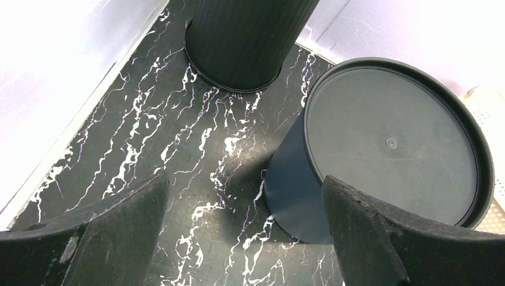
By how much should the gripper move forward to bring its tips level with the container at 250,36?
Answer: 33.9 centimetres
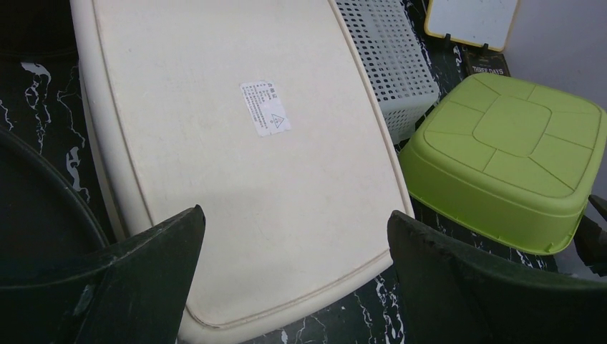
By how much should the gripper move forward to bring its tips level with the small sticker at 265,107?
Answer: 12.4 centimetres
